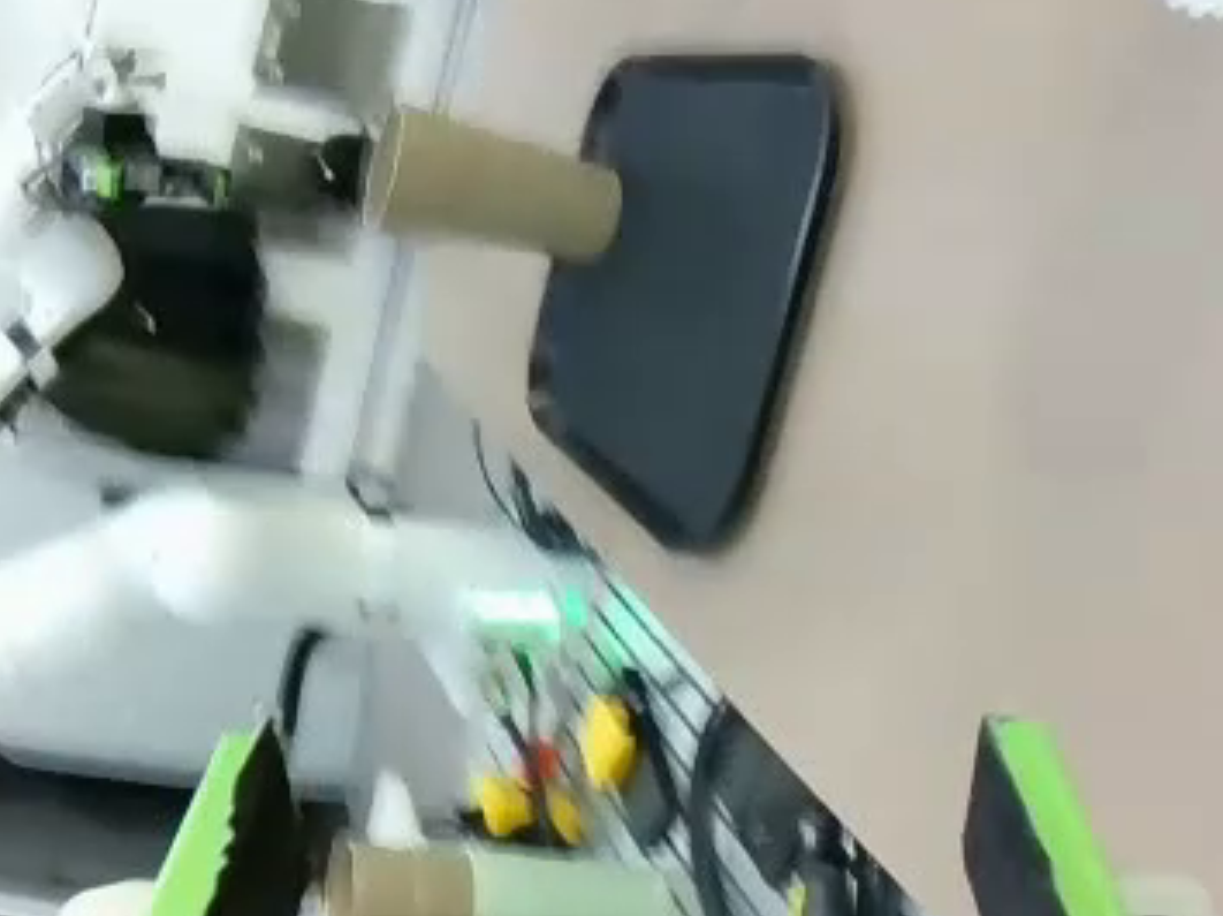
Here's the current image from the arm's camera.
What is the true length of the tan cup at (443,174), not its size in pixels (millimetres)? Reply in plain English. The overall length of the tan cup at (443,174) works out to 170 mm.
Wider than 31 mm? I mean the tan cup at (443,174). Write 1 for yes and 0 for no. 1
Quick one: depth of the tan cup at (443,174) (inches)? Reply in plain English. The tan cup at (443,174) has a depth from the camera of 29.9 in.
